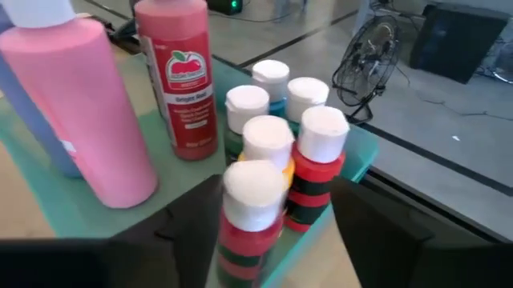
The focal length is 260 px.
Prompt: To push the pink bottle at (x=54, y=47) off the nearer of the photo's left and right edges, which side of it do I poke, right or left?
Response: Right.

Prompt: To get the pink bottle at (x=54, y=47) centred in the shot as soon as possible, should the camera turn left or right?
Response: Left.

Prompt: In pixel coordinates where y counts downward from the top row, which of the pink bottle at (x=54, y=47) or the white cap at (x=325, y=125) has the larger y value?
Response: The white cap.

